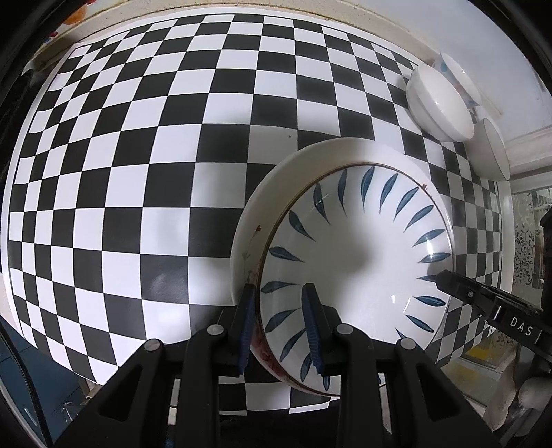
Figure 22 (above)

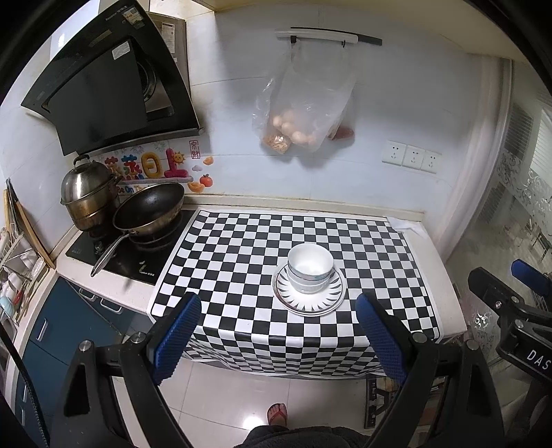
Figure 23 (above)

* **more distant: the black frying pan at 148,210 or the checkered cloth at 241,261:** black frying pan
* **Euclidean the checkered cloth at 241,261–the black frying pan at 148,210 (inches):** 18.4
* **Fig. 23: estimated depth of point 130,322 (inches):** 43.5
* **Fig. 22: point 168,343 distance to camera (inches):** 5.5
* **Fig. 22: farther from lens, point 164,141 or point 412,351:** point 164,141
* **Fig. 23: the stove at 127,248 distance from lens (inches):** 25.9
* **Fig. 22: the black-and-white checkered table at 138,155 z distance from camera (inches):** 5.8
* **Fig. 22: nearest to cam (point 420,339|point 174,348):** point 174,348
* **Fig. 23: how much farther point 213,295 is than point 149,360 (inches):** 19.1
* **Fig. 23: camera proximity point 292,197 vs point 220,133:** point 220,133
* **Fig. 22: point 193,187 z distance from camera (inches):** 6.1
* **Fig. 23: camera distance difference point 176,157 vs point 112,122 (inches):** 11.9
